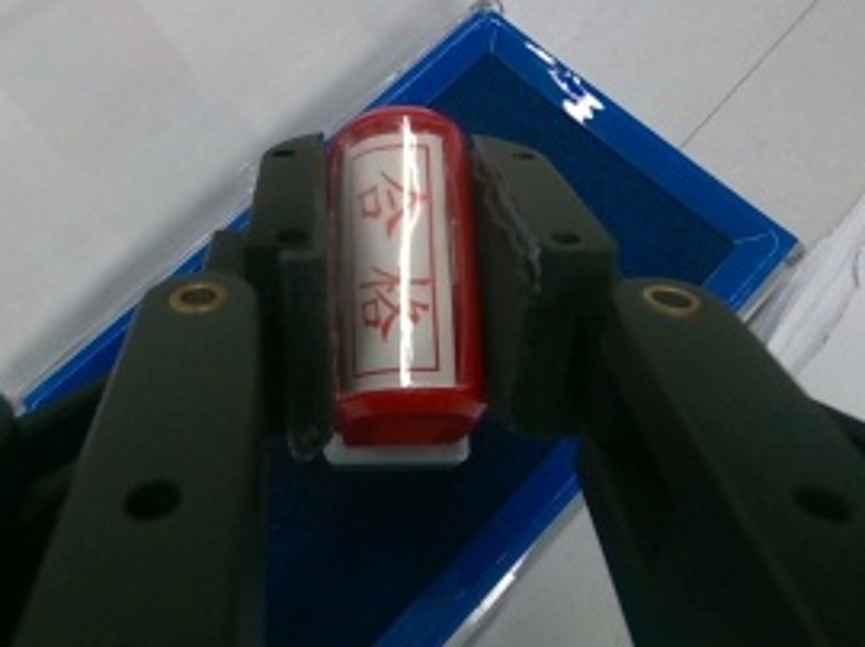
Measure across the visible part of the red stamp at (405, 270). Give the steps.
Real size: about 5.6 cm
Edge pixels: (403, 463), (407, 108)
Size in pixels = sqrt((407 - 403)^2 + (463 - 108)^2) = 355 px
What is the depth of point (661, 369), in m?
0.068
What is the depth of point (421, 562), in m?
0.119
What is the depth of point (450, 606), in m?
0.116
